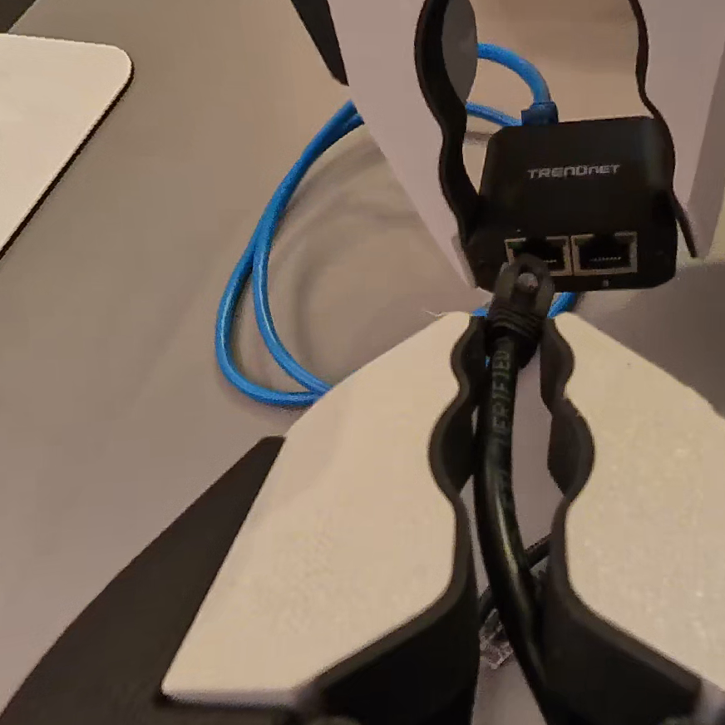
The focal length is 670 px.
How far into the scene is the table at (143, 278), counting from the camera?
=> Roughly 35.1 cm.
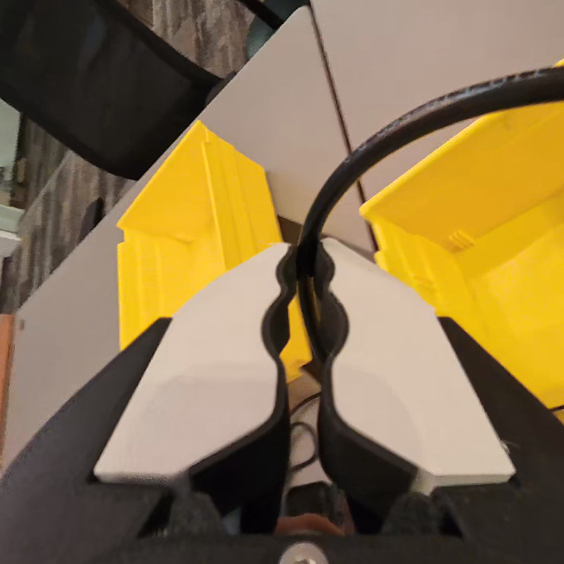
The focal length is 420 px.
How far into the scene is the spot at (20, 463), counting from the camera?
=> Roughly 6.8 cm.
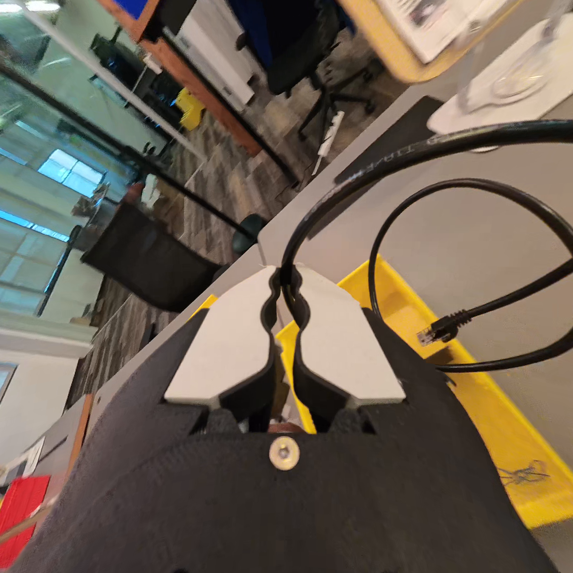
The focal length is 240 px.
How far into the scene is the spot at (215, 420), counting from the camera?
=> Roughly 5.8 cm.
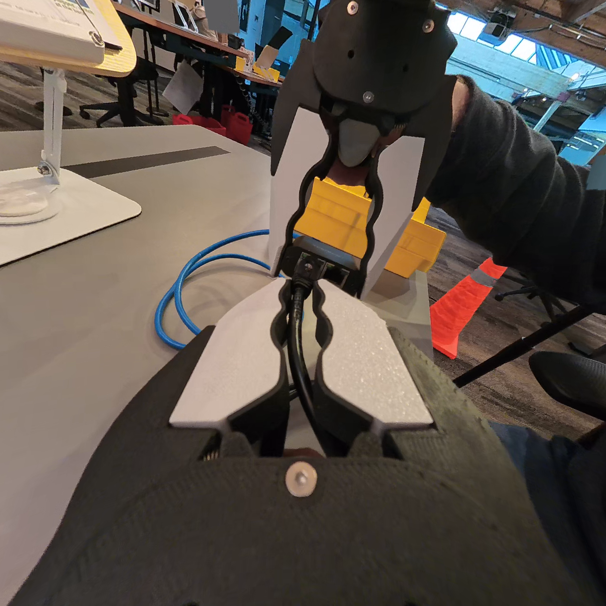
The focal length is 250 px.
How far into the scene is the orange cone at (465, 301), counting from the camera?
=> Roughly 132.9 cm.
